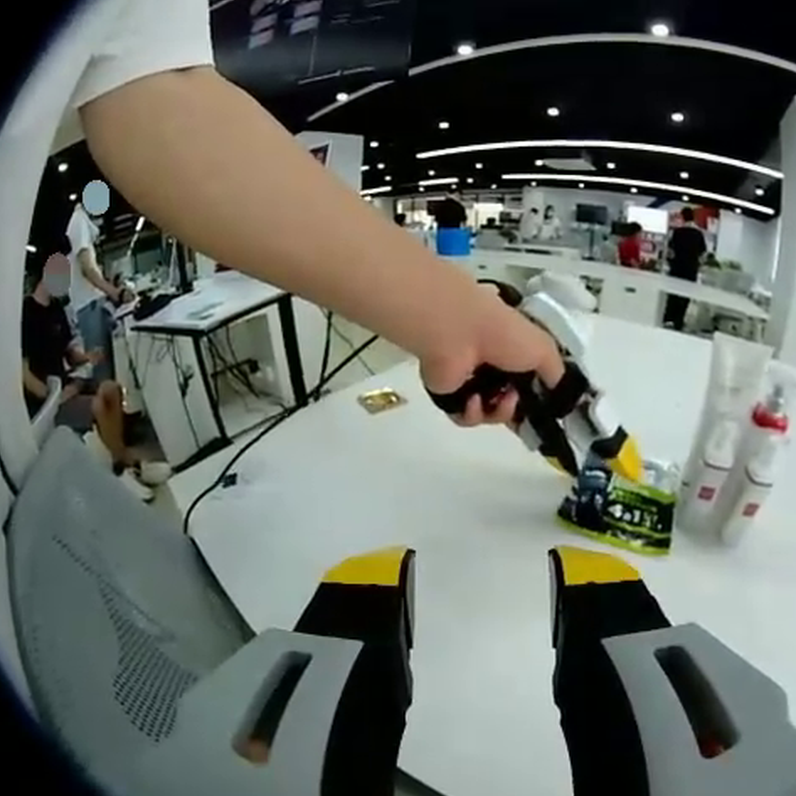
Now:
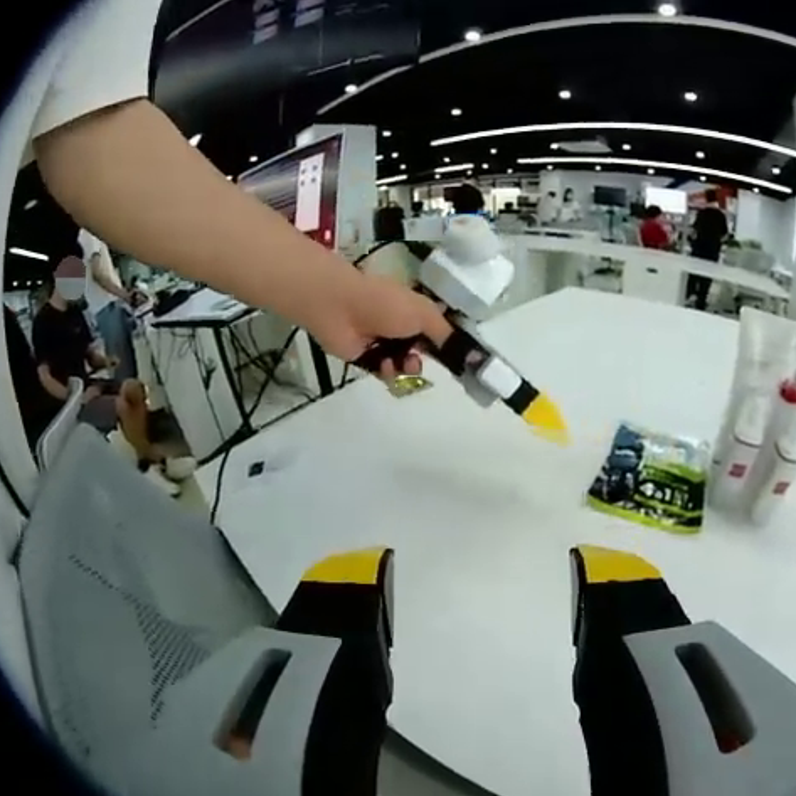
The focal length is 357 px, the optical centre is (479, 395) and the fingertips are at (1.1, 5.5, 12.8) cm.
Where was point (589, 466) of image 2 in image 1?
[558, 487]
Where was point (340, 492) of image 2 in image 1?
[315, 505]
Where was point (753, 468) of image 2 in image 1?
[722, 490]
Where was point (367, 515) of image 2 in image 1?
[342, 529]
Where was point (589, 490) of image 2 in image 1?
[558, 510]
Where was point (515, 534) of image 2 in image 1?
[486, 552]
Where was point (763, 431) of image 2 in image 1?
[732, 455]
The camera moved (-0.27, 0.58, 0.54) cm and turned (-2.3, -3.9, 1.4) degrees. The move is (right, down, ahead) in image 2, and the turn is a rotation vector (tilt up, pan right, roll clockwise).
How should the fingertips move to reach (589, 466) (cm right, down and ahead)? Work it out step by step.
In image 1: (558, 487)
Lens distortion: small
With the camera's turn undone = (558, 487) rotated by (2.3, 3.9, -1.4) degrees = (585, 471)
Disparity in y = 471 - 466 = 5 px, too small to triangulate
Depth: about 36.4 cm
Right of the camera: about 11.8 cm
Down from the camera: about 7.7 cm
From the fingertips = (right, down, depth) - fingertips = (11.8, 7.7, 36.4) - (1.1, 5.5, 12.8) = (10.7, 2.2, 23.6) cm
Between the fingers? no
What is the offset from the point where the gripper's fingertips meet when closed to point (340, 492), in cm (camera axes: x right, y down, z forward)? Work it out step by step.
In image 1: (315, 505)
Lens distortion: too large to triangulate
Depth: about 33.4 cm
Right of the camera: about -14.1 cm
Down from the camera: about 9.9 cm
From the fingertips = (right, down, depth) - fingertips = (-14.1, 9.9, 33.4) - (1.1, 5.5, 12.8) = (-15.2, 4.4, 20.6) cm
Between the fingers? no
